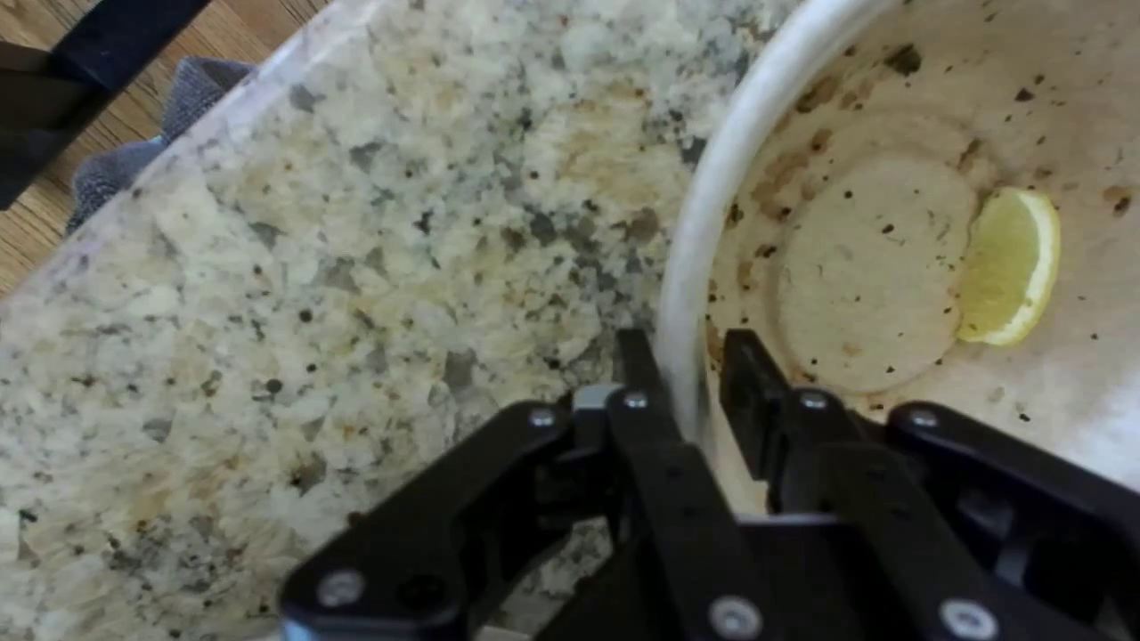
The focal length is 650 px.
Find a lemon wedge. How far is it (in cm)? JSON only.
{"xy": [1012, 268], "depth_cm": 19.4}
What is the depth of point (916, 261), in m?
0.203
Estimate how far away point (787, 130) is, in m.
0.177
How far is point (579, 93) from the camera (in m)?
0.184
